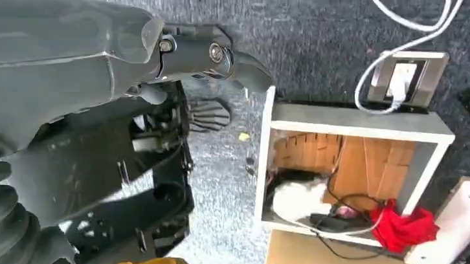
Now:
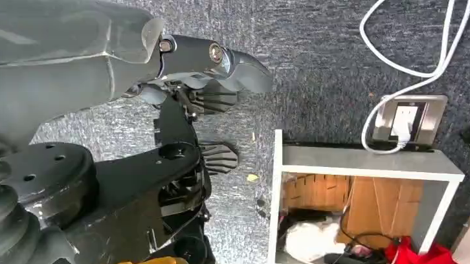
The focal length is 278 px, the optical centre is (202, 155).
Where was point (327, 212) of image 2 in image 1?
[316, 174]
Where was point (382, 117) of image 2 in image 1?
[379, 75]
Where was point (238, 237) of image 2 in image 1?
[229, 196]
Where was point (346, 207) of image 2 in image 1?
[334, 168]
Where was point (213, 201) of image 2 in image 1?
[206, 160]
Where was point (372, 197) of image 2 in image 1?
[361, 159]
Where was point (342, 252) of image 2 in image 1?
[327, 212]
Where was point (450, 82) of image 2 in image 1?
[454, 38]
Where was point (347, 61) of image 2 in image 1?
[347, 13]
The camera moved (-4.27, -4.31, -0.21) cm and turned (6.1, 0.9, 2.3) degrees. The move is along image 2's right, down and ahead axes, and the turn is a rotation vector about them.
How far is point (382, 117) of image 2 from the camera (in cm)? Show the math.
In image 1: (379, 75)
Lens distortion: small
With the camera's turn undone = (379, 75) rotated by (-6.1, -0.9, -2.3) degrees = (366, 100)
Shift in y = 100 - 117 = -17 px
Pixels from centre = 100 - 155 = -55 px
Depth = (focal length · move down - pixels from centre · move ahead) / shift = (278 · (-4.31) - (-55) · (-0.21)) / (-17) = (-1198.18 - 11.55) / (-17) = -1209.73 / (-17) = 71.2 cm
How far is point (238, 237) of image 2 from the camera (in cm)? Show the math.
In image 1: (229, 196)
Lens distortion: small
With the camera's turn undone = (229, 196) rotated by (-6.1, -0.9, -2.3) degrees = (227, 226)
Shift in x = 227 - 238 = -11 px
Pixels from centre = 227 - 202 = 25 px
Depth = (focal length · move right - pixels from centre · move ahead) / shift = (278 · (-4.27) - 25 · (-0.21)) / (-11) = (-1187.06 - (-5.25)) / (-11) = -1181.81 / (-11) = 107.4 cm
